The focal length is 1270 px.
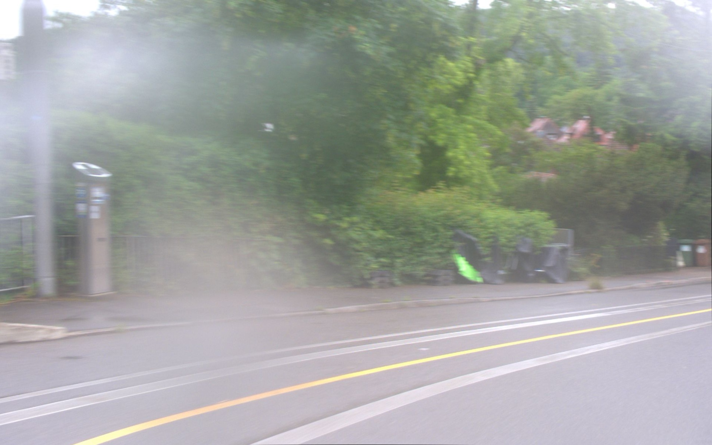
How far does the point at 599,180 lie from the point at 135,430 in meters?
32.2

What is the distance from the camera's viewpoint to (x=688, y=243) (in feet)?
151

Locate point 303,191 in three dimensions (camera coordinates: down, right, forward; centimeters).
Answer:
(-45, -86, 2187)

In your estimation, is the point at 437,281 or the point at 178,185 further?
the point at 437,281

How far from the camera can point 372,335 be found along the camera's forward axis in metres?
15.1

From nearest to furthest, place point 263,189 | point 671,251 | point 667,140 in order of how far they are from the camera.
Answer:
point 263,189, point 671,251, point 667,140

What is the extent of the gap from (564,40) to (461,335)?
23706 mm

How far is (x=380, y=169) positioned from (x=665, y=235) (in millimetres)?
22339

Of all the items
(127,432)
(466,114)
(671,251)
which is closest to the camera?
(127,432)

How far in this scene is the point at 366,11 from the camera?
2492 cm

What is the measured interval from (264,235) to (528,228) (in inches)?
453

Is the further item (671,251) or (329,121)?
(671,251)

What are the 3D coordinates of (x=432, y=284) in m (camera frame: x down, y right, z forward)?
(1.35, 1.60, 25.83)

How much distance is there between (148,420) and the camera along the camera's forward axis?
28.2 feet

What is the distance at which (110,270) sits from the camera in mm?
16926

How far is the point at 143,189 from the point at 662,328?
764 centimetres

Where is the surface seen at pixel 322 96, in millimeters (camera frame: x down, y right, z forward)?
(-2021, -522, 21364)

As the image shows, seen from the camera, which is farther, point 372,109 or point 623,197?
point 623,197

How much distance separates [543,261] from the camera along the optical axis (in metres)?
31.1

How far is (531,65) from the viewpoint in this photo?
122 feet

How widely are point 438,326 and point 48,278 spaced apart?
5136mm

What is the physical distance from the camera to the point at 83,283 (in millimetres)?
17034

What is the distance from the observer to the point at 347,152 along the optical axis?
23.5m
